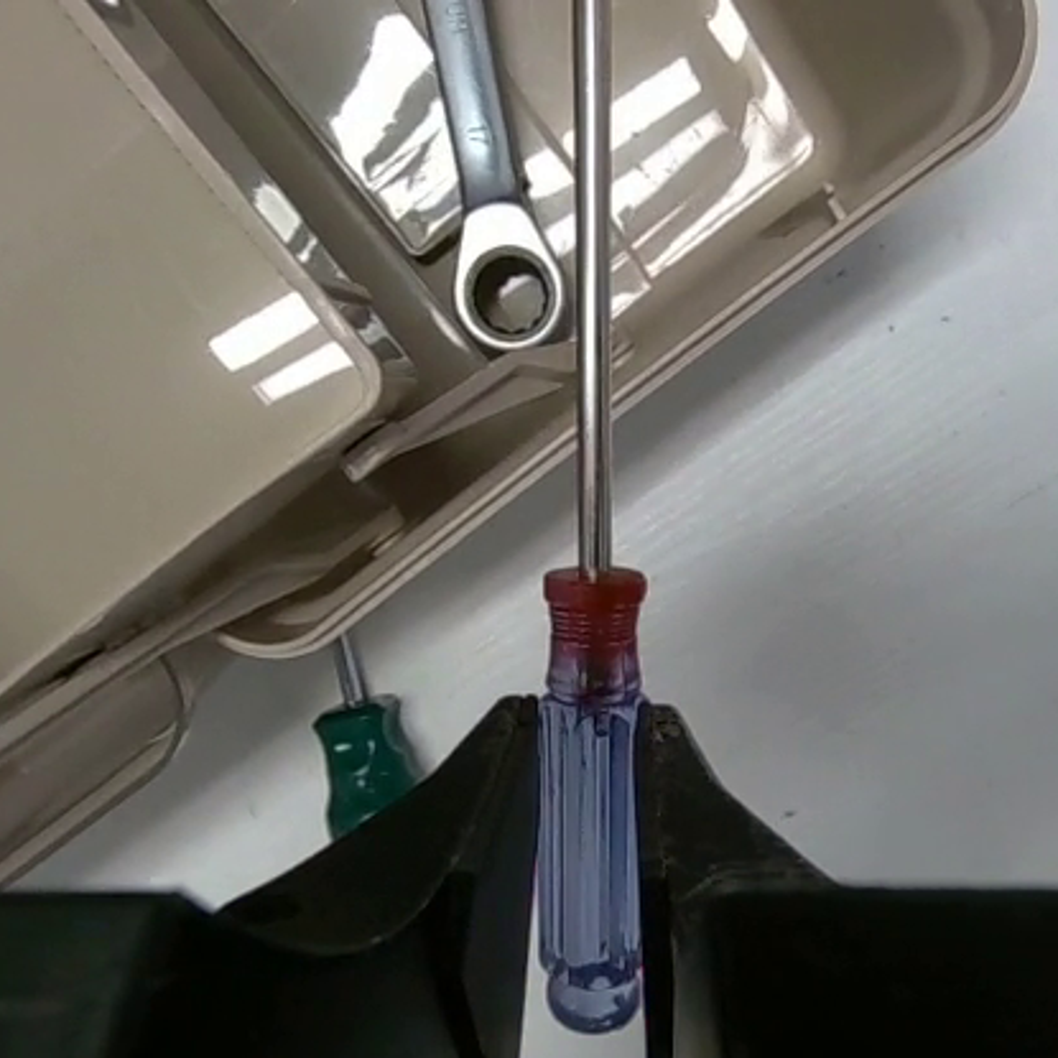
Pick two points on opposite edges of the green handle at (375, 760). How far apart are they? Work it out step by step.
Actual size: about 2.7 cm
Edge pixels: (327, 776), (409, 749)
Size in pixels = sqrt((409 - 327)^2 + (776 - 749)^2) = 86 px
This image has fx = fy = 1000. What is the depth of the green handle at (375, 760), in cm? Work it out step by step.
Distance from the camera = focal length * actual size / size in pixels = 1000 * 2.7 / 86 = 31.4 cm
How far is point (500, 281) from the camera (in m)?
0.29
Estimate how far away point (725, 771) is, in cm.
34.7
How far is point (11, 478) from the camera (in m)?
0.19
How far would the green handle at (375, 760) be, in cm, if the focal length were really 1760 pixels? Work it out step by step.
Distance from the camera = focal length * actual size / size in pixels = 1760 * 2.7 / 86 = 55.3 cm
